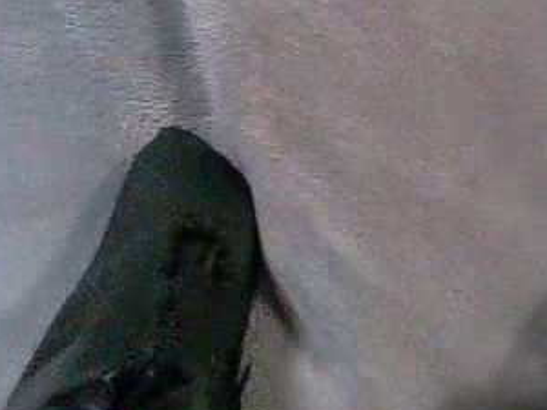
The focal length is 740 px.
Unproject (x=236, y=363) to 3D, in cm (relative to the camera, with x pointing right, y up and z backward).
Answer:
(-0.3, -1.5, -7.3)

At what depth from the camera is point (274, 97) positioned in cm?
7.8

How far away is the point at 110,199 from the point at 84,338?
0.116ft

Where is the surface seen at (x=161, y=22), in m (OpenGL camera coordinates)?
(-0.013, 0.021, -0.084)

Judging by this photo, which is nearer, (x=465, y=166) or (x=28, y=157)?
(x=465, y=166)

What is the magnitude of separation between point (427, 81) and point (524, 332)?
31mm

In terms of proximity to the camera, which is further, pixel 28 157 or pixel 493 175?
pixel 28 157

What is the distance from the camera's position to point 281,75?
7.7 cm

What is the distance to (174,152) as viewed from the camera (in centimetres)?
8.5

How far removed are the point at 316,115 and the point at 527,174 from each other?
0.024 m

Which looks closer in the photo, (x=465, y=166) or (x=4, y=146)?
(x=465, y=166)

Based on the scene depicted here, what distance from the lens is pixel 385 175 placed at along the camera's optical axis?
0.077m

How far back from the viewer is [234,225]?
7.8 cm

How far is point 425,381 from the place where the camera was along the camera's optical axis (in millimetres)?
86

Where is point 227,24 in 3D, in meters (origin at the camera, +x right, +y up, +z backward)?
(-0.005, 0.019, -0.078)

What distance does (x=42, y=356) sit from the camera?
6.7 cm

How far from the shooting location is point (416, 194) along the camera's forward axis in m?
0.078

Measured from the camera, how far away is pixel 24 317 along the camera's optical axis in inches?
4.30

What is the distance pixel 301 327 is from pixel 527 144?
0.033 meters

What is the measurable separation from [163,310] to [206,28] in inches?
1.20
